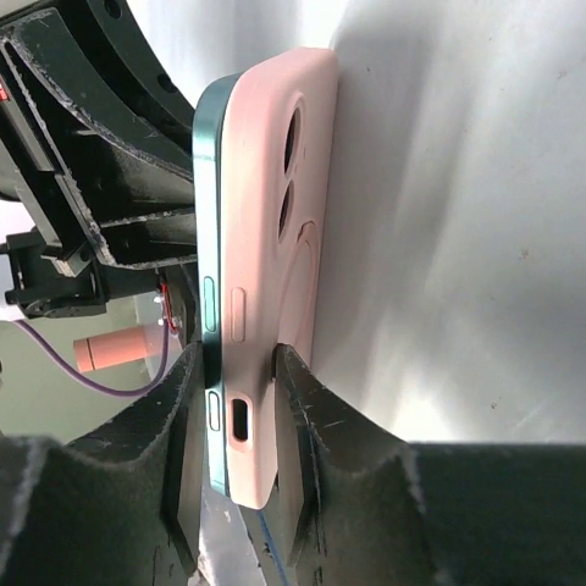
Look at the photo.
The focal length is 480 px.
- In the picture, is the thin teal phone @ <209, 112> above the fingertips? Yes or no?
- Yes.
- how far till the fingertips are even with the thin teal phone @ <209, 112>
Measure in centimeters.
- 1.5 centimeters along the approach axis.
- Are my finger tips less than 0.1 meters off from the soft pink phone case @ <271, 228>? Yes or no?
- yes
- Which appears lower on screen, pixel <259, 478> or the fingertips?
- In the photo, pixel <259, 478> appears lower than the fingertips.
